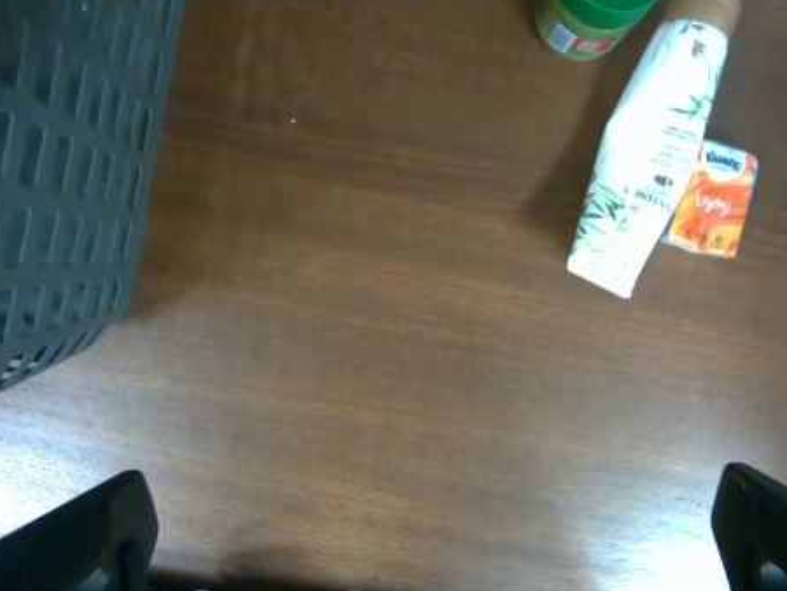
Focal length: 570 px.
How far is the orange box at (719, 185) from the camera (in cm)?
40.6
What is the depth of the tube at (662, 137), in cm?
39.0
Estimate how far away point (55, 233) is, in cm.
28.8
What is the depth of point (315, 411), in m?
0.421
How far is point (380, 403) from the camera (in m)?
0.422
